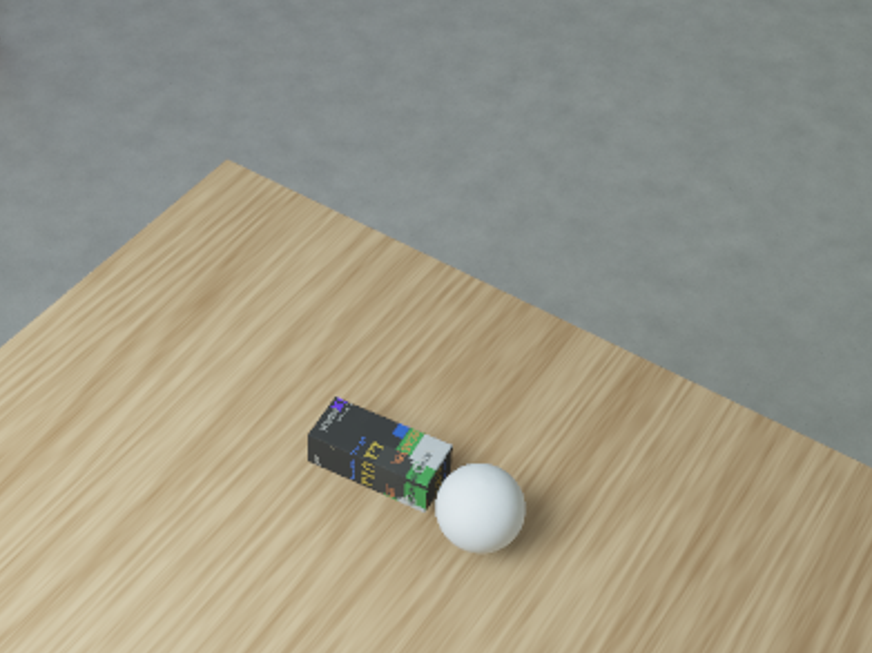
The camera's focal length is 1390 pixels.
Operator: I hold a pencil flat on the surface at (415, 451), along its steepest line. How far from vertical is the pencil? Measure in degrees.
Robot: about 90°
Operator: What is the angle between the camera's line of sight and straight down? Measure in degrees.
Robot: about 43°
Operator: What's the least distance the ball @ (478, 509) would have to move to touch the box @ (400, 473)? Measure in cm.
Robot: about 1.0 cm
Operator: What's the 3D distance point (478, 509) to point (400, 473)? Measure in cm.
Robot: about 7.8 cm
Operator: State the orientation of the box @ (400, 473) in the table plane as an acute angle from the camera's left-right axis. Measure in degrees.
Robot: about 26°
